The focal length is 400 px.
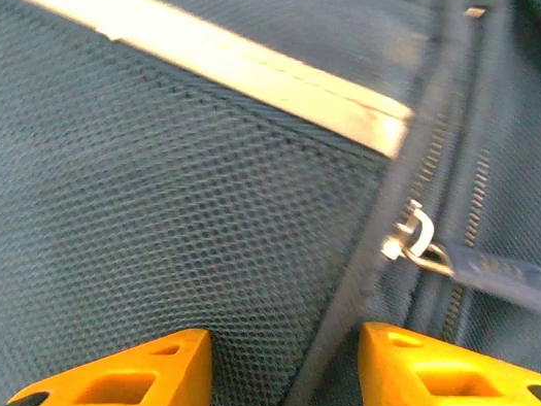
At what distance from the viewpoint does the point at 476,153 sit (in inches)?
3.85

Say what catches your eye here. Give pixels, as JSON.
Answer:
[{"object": "mesh pocket", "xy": [160, 229]}]

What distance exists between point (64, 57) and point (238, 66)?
0.05 m

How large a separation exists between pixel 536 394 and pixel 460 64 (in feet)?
0.24

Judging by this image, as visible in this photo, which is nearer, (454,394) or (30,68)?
(454,394)

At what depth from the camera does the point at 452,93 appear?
0.316ft

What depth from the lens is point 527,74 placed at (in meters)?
0.11

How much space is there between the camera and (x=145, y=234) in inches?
3.79

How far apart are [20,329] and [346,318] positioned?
0.263 ft

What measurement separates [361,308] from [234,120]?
52 mm

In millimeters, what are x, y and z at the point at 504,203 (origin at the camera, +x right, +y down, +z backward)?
(61, 0, -103)

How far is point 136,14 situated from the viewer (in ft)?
0.33

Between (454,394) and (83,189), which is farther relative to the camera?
(83,189)

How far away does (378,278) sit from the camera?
9.1cm

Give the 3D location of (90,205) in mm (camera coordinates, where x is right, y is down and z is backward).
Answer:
(-44, 1, -99)

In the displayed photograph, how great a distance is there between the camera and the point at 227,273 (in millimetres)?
92

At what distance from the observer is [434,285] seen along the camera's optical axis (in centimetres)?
9.8
